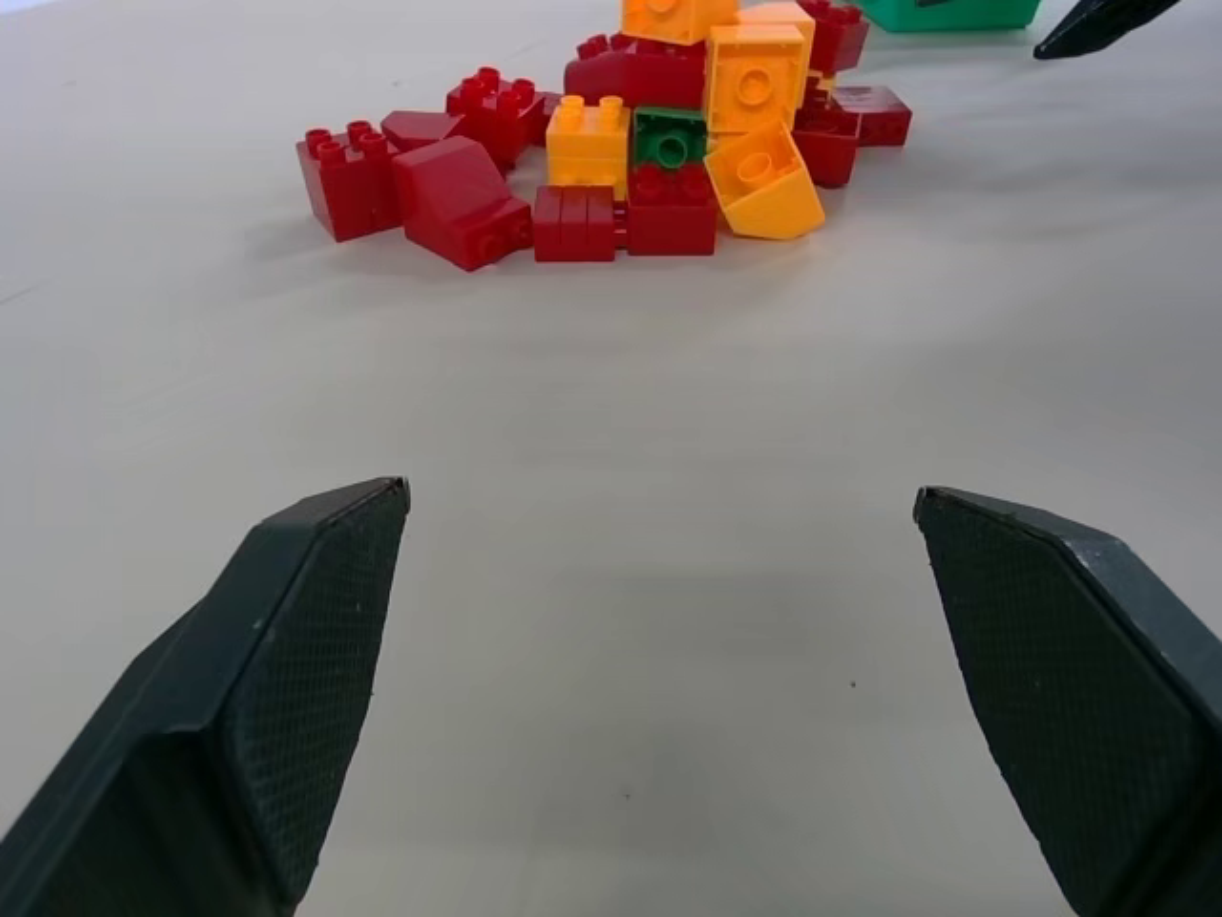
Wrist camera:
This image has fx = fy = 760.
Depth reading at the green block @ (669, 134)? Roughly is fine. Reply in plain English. The distance from the camera to the green block @ (669, 134) is 25 centimetres.
